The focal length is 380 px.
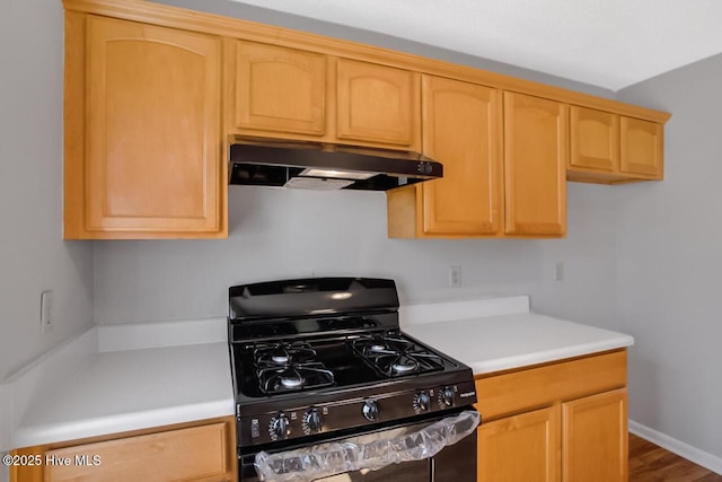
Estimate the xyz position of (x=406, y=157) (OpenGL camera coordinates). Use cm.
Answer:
(19, 35, -156)

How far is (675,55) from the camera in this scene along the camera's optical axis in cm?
224

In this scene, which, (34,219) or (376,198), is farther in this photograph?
(376,198)

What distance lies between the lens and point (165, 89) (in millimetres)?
1346

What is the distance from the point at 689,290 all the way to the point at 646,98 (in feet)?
4.30

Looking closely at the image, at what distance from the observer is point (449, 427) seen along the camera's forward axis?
1.27 m

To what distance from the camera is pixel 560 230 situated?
205 centimetres

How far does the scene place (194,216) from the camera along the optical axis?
1.38 metres

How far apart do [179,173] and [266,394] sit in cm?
83

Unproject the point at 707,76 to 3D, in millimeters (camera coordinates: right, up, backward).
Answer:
(2090, 992, -2264)

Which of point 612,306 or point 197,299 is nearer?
point 197,299

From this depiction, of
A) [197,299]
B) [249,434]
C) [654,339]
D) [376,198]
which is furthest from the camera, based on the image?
[654,339]

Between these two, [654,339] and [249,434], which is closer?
[249,434]

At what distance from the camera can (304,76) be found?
1520 mm

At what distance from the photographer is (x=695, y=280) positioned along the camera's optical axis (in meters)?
2.32

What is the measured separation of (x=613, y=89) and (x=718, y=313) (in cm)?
166

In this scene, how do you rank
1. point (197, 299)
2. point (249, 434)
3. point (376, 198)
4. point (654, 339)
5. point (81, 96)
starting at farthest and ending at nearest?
point (654, 339)
point (376, 198)
point (197, 299)
point (81, 96)
point (249, 434)

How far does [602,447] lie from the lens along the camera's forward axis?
1.73 meters

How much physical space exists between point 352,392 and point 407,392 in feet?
0.63

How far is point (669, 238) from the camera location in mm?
2457

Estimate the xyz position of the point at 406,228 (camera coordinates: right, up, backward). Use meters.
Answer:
(0.22, 0.06, -1.83)

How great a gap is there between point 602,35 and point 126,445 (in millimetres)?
2730

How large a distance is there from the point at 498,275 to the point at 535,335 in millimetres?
578
